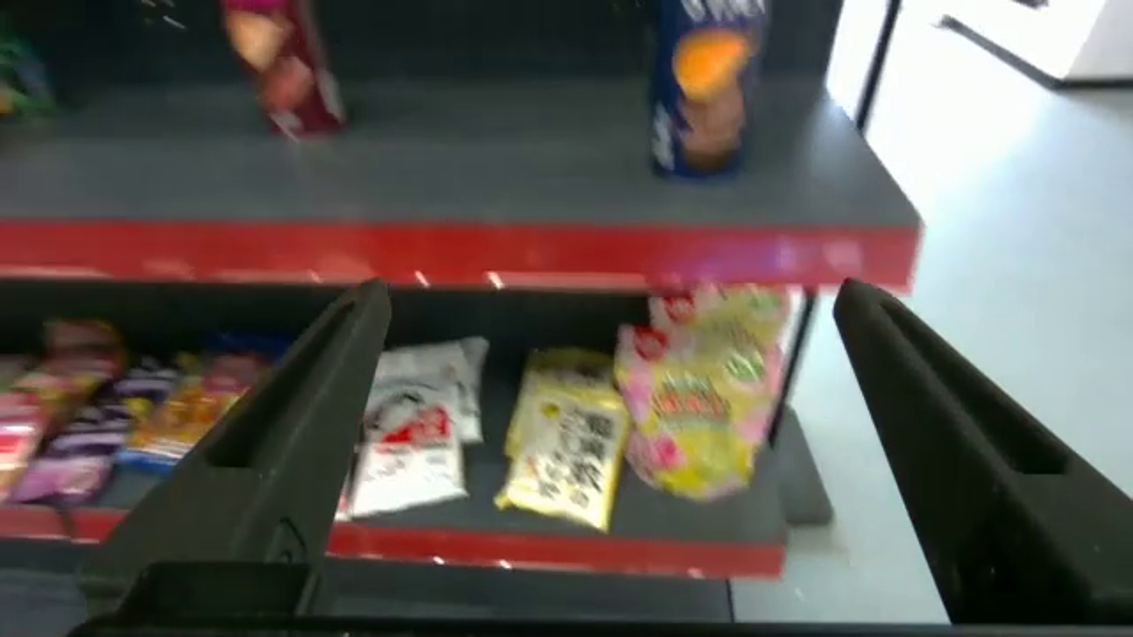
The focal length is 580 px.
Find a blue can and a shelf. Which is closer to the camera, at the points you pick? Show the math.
Blue can: pixel (709, 89), depth ≈ 36.0 cm
Shelf: pixel (443, 177), depth ≈ 43.4 cm
Comparison: 36.0 < 43.4
Closer: blue can
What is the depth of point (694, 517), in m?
0.67
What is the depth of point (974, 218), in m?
1.89
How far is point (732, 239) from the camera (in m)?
0.37
